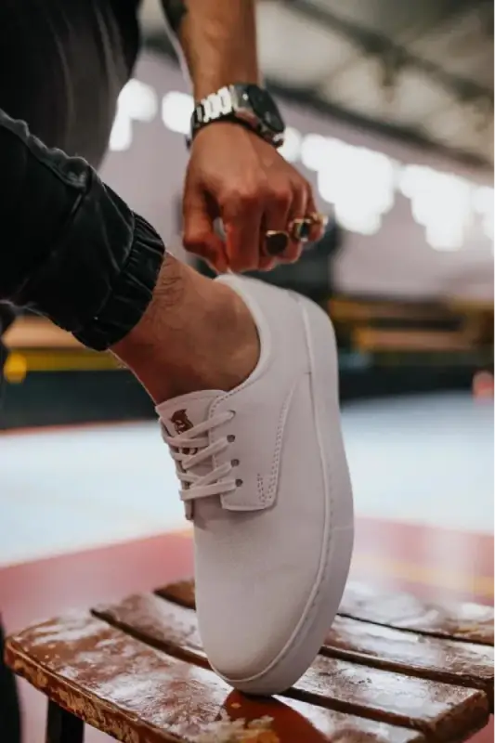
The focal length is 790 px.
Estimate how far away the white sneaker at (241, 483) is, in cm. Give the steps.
Opposite edges: (233, 275), (278, 694)
Real size across the line of sight ≈ 32.1 cm
Apparent size = √((278 - 233)² + (694 - 275)²) = 421 px
Depth = focal length × real size / apparent size = 790 × 32.1 / 421 = 60.2 cm
